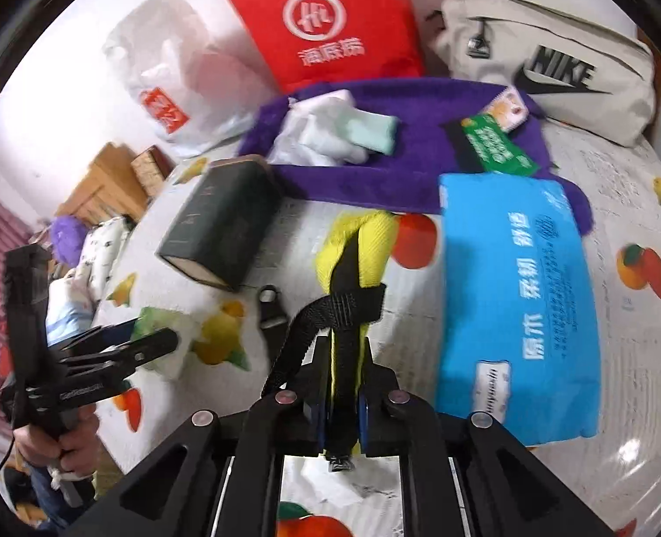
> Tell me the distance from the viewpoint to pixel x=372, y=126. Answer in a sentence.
The camera sees pixel x=372, y=126 at a depth of 10.1 inches.
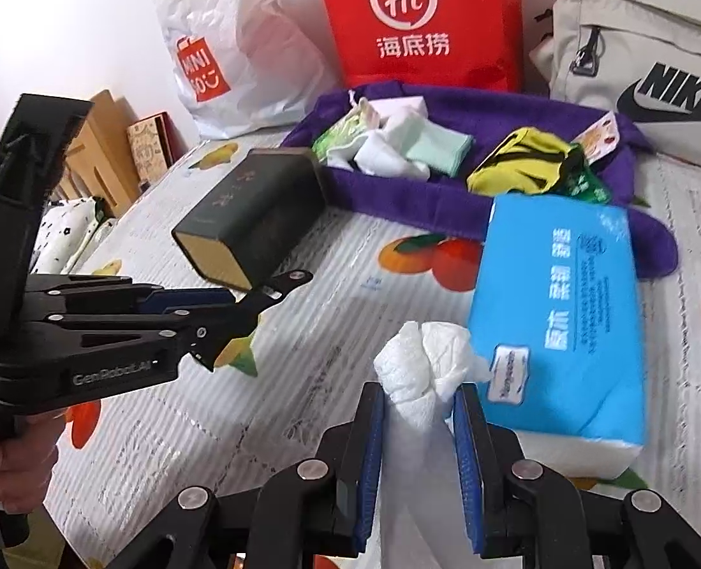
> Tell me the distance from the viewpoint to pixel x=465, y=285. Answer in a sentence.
The camera sees pixel x=465, y=285 at a depth of 10.3 inches.
